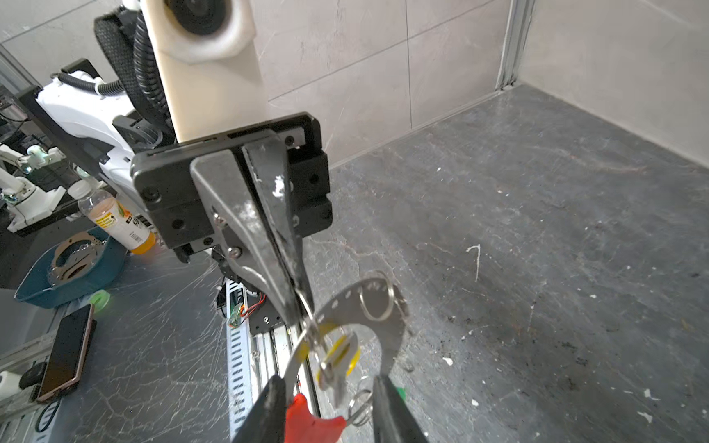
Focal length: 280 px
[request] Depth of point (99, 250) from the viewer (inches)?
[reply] It's 24.7 inches away.
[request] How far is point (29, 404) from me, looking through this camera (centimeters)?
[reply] 44.1 centimeters from the camera.
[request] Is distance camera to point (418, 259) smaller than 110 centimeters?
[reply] Yes.
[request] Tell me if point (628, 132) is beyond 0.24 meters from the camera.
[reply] Yes.
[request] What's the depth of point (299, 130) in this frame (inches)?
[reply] That's 6.3 inches.
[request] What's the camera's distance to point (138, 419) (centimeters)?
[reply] The camera is 40.9 centimeters from point (138, 419).
